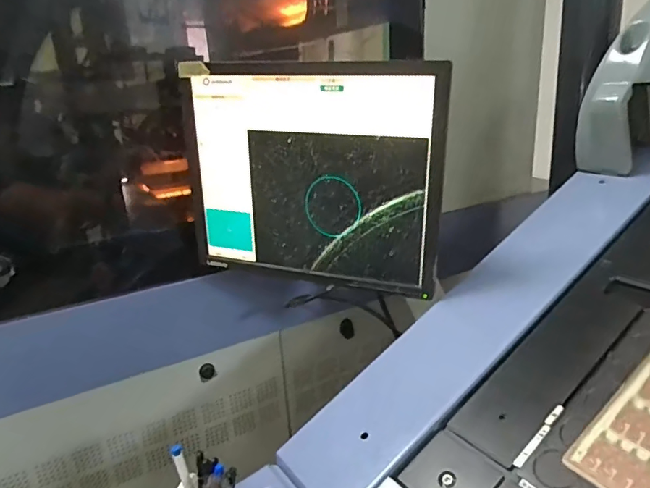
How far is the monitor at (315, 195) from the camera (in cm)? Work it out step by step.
Edge pixels: (191, 179), (444, 179)
Physical size: about 35.6 cm
Size in pixels = 444 - 191 = 253 px
Focal length: about 490 px
Depth = focal length * physical size / size in pixels = 490 * 35.6 / 253 = 68.9 cm
